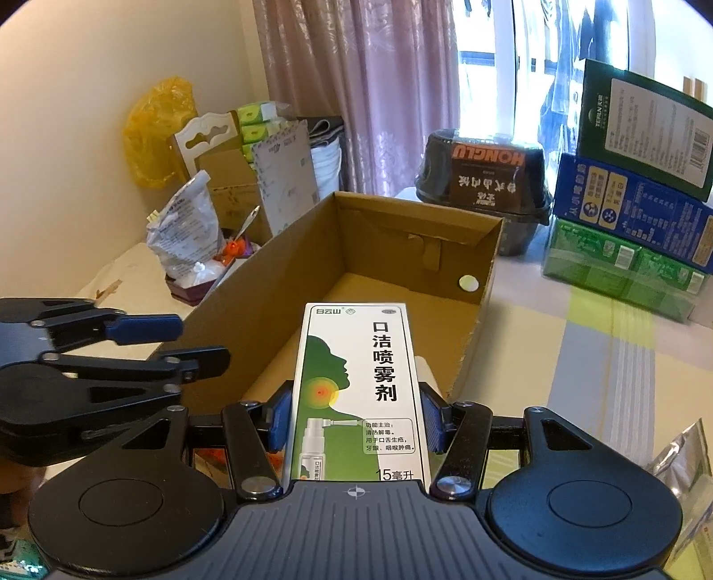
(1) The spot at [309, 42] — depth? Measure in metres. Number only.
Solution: 1.202
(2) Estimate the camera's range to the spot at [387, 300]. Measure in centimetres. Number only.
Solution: 41.9
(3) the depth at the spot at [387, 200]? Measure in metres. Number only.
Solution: 0.356
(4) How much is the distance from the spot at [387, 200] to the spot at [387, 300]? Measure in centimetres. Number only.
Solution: 12.5
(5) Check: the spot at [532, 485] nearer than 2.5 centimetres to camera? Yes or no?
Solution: No.
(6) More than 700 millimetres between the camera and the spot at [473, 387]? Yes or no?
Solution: No.
